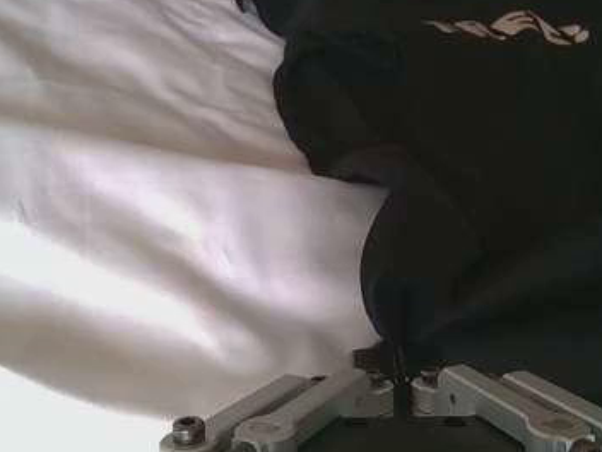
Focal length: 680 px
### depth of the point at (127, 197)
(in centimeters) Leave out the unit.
27.6

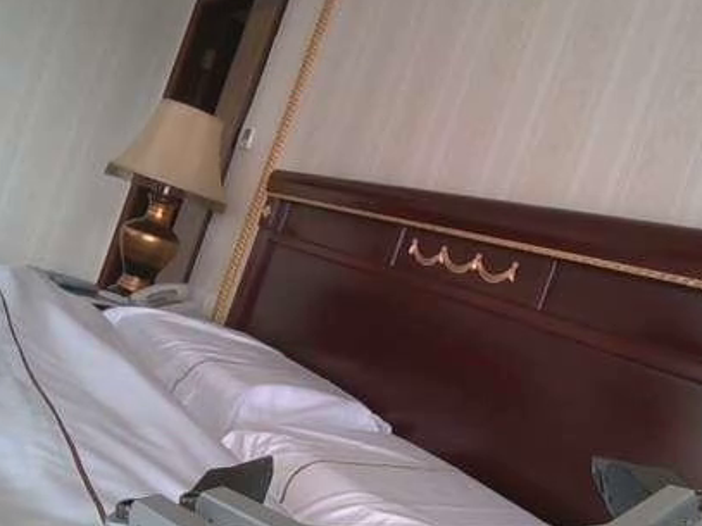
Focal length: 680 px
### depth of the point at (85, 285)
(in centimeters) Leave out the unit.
241.1

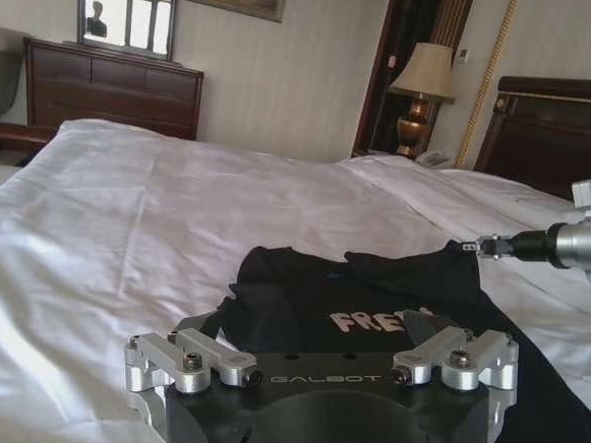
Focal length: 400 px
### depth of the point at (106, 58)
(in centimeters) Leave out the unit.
275.5

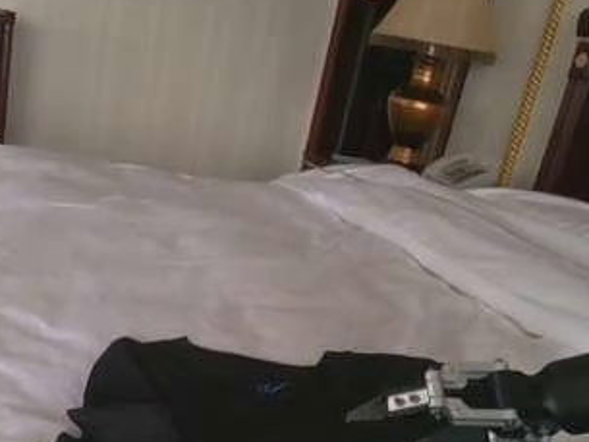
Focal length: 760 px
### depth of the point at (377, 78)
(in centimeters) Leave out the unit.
392.1

